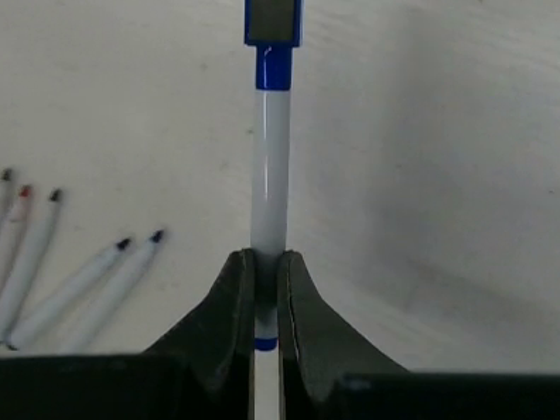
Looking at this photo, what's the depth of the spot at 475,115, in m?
Around 0.176 metres

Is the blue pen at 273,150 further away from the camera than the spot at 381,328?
No

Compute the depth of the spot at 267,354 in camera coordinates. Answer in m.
Around 0.219 metres

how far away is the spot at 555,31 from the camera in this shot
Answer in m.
Around 0.164 metres

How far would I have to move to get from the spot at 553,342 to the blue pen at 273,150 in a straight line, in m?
Around 0.113 metres

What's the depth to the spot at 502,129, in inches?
Around 6.9 inches

